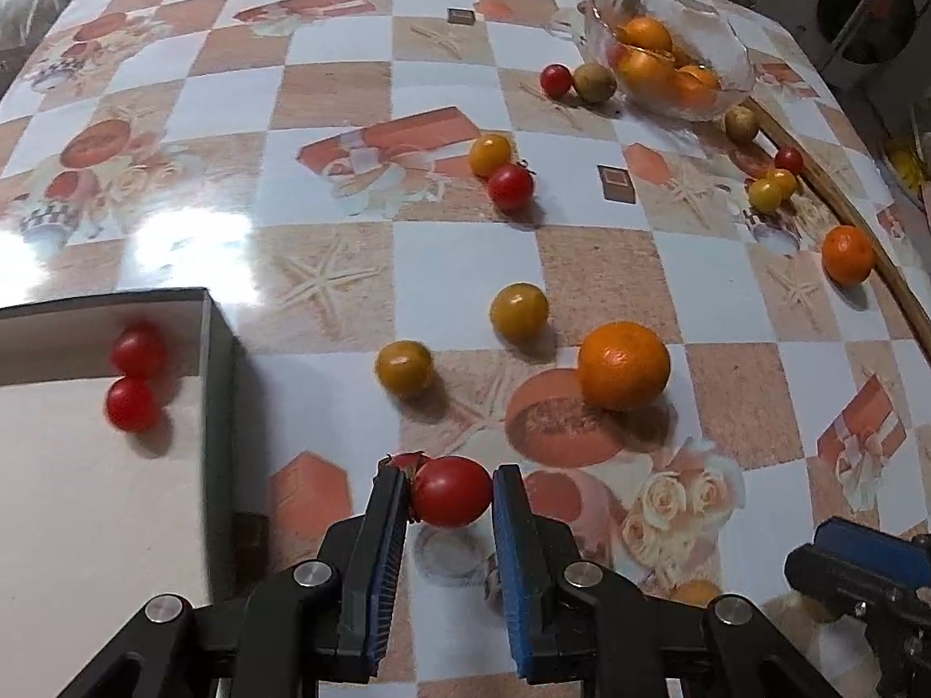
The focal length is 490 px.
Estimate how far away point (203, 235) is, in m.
0.204
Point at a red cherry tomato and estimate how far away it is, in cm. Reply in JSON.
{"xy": [453, 491], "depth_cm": 12.3}
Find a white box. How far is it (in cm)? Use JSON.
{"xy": [45, 494], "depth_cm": 14.7}
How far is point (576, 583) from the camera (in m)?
0.075
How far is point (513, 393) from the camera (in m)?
0.194
